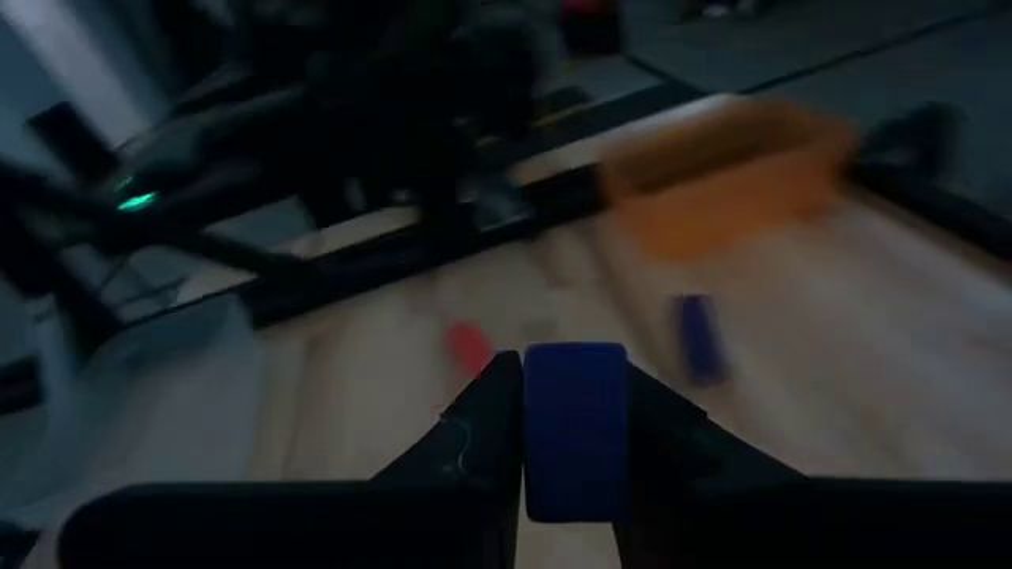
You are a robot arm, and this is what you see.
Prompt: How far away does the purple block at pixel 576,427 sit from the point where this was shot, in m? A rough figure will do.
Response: The camera is 0.07 m from the purple block at pixel 576,427.

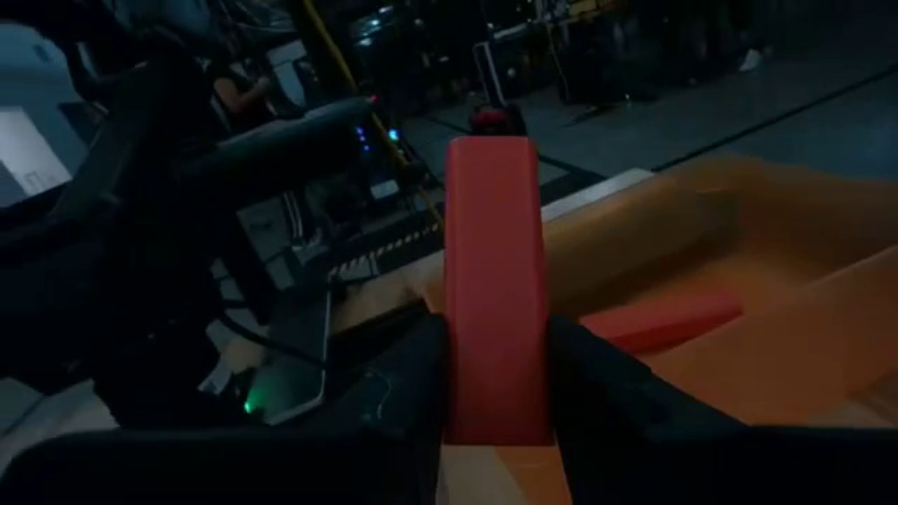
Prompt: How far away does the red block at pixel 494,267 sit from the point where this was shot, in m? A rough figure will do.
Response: The camera is 0.10 m from the red block at pixel 494,267.

